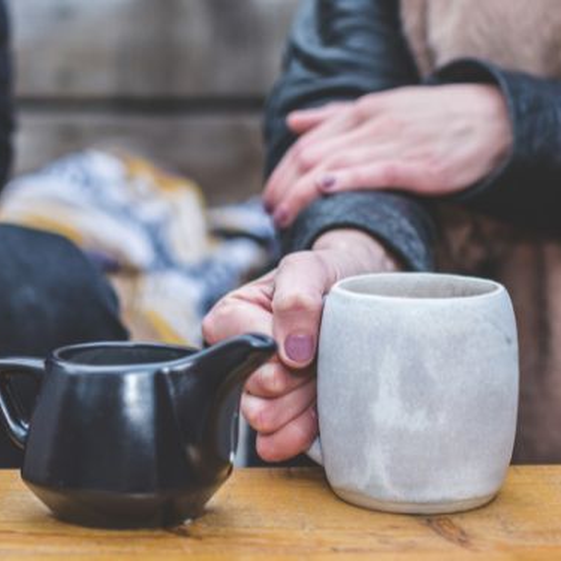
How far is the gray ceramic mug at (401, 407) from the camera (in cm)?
93.8
